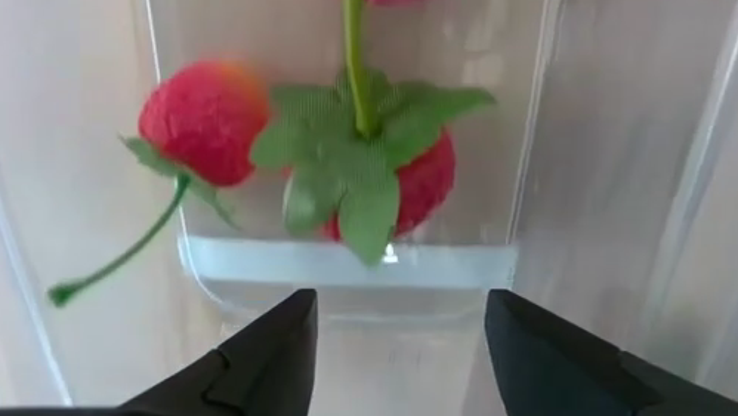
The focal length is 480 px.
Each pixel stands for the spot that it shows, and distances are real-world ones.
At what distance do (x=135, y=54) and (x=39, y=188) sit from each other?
4.1 centimetres

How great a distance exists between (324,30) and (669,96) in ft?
0.239

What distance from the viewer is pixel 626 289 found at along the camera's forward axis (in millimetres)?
120

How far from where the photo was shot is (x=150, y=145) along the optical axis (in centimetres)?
9.2

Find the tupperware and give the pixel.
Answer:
(349, 264)

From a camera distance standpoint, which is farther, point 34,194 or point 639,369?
point 34,194

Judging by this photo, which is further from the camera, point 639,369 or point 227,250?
point 227,250

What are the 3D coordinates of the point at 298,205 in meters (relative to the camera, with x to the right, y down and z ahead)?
(-0.014, 0.000, 0.095)

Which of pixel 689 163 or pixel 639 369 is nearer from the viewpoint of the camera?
pixel 639 369

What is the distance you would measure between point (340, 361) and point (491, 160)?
0.222ft

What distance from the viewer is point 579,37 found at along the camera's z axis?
0.097 m

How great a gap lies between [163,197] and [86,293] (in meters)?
0.037

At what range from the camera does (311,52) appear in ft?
0.322

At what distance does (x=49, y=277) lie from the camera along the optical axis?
0.121 m

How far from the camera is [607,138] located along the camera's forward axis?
10.5 centimetres

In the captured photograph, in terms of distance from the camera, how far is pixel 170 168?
94 millimetres

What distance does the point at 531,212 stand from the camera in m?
0.112

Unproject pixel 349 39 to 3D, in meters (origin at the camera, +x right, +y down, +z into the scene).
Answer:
(-0.004, -0.031, 0.090)
